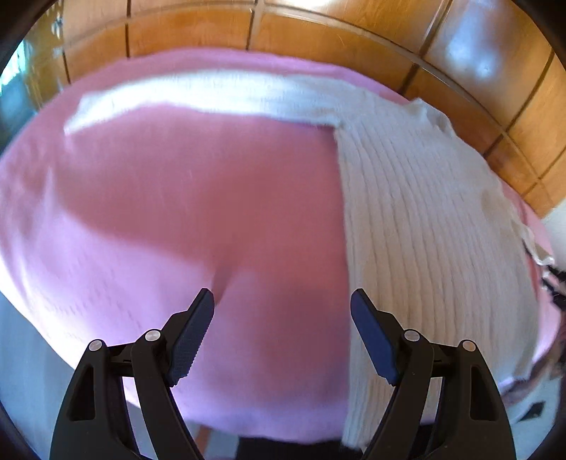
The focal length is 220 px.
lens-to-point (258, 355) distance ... 11.2 cm
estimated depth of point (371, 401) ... 10.2 cm
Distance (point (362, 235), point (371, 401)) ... 12.3 cm
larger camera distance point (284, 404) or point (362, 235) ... point (362, 235)
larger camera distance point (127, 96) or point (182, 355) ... point (127, 96)
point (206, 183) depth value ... 16.5 cm
